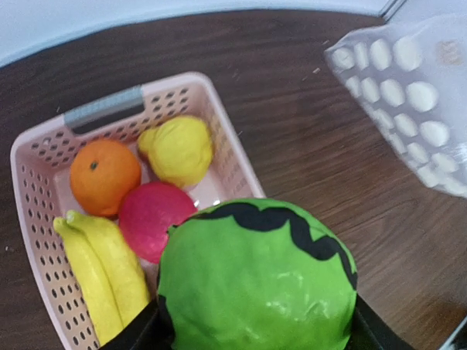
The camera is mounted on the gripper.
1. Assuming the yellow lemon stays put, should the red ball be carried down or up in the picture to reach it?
Up.
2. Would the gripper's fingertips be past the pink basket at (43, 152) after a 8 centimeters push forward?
No.
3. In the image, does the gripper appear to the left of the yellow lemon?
No.
